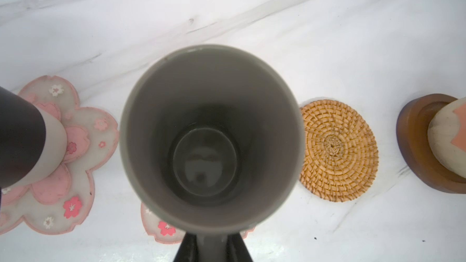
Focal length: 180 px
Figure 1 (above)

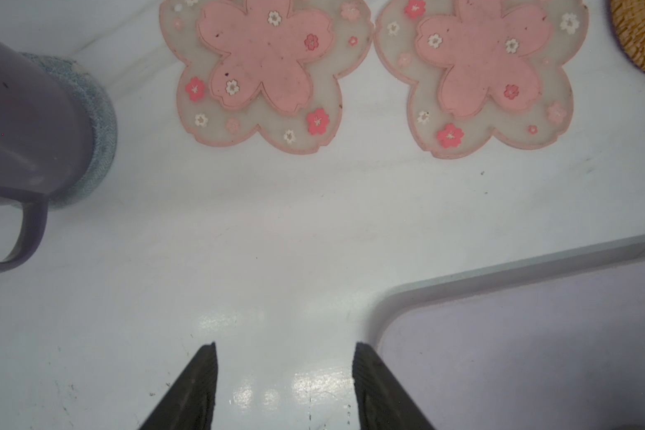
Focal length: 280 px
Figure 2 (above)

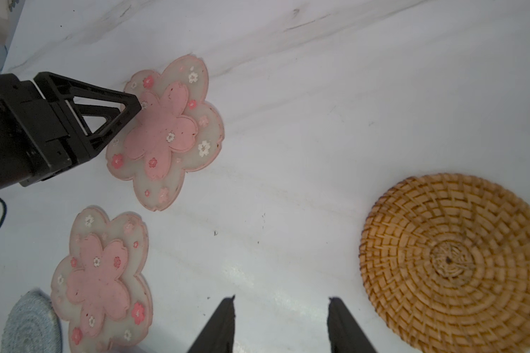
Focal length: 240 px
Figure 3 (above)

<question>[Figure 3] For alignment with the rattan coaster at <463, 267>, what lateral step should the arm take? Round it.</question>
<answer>11 centimeters to the right.</answer>
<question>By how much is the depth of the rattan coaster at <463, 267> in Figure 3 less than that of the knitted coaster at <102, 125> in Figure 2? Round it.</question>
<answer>6 centimeters.</answer>
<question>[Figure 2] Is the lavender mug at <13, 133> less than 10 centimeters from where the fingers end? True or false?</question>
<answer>False.</answer>
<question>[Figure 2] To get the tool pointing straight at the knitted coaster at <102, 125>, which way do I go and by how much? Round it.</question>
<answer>13 centimeters to the left, 4 centimeters up.</answer>
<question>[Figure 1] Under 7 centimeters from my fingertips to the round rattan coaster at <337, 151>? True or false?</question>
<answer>False.</answer>
